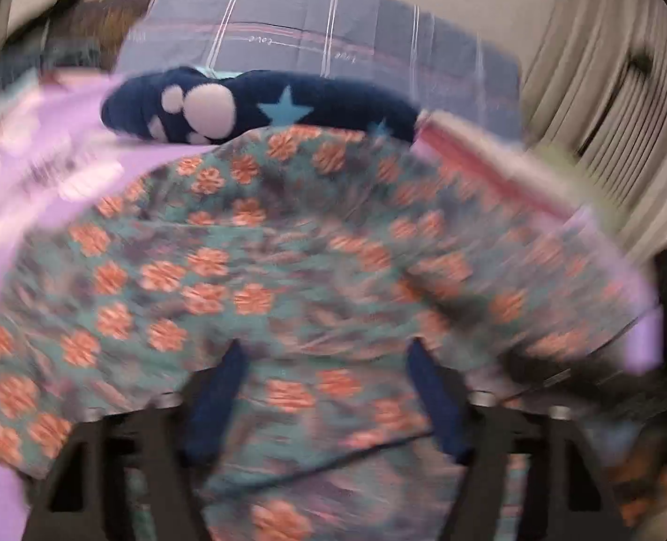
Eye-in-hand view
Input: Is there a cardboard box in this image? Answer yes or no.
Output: No
